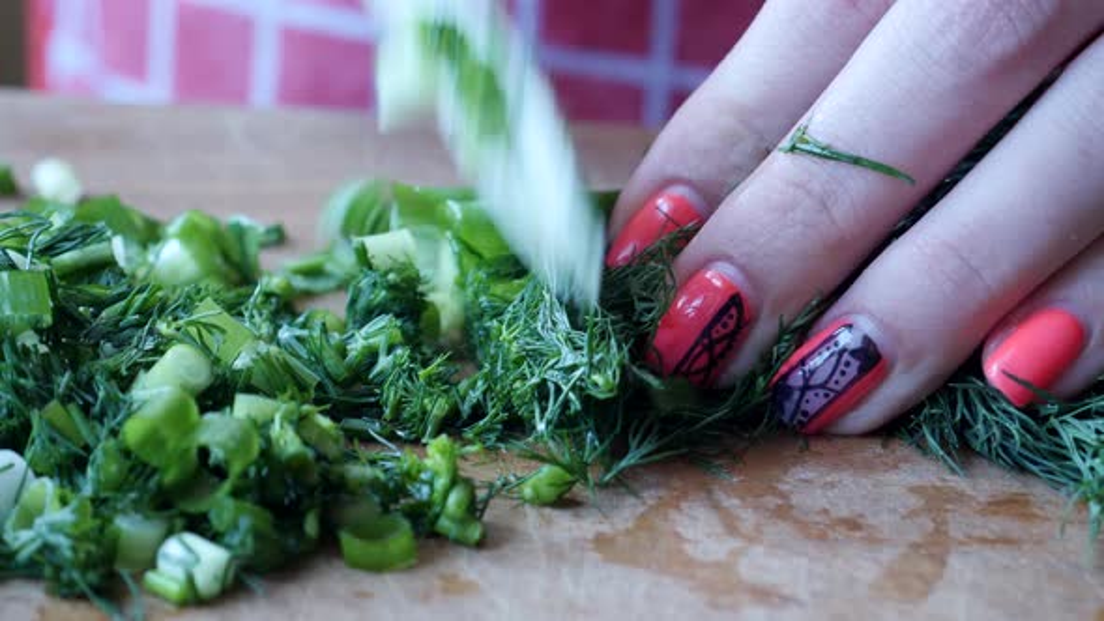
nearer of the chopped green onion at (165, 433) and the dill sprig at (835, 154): chopped green onion
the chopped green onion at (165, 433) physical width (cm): 1.0
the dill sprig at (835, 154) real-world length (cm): 2.1
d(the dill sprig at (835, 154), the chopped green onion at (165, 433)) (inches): 4.3
